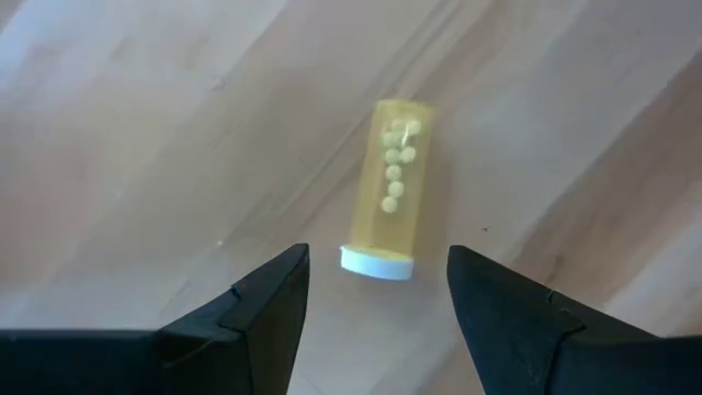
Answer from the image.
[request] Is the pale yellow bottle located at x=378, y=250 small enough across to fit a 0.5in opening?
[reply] no
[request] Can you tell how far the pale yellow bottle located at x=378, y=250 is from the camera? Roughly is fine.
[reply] I'd say 15cm.
